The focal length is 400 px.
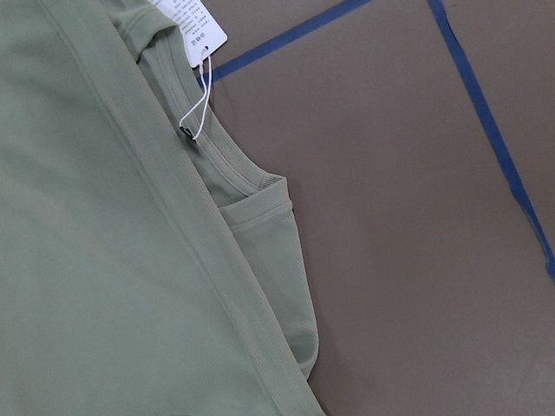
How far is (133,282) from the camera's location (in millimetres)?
360

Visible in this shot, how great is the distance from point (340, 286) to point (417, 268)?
6.4 centimetres

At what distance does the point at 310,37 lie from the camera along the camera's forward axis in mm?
329

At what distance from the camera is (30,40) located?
0.36 m

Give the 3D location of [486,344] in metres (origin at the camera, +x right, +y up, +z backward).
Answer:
(0.167, -0.110, -0.320)

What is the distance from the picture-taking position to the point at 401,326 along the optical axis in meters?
0.33

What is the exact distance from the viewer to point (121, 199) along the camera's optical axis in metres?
0.36

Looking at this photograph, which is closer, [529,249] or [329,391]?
[529,249]

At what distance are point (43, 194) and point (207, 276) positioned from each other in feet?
0.56

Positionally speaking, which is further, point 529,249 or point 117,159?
point 117,159

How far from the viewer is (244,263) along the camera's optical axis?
1.123 ft

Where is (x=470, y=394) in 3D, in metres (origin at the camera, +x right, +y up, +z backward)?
(0.155, -0.152, -0.324)

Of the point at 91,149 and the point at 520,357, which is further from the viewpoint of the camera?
the point at 91,149

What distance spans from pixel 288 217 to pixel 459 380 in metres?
0.19

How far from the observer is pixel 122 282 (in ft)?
1.19

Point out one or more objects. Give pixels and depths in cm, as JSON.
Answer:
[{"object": "shirt", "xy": [88, 261], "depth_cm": 36.4}, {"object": "tag", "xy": [195, 21], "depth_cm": 34.3}]

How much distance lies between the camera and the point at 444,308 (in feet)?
1.06

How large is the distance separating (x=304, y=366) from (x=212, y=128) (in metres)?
0.22
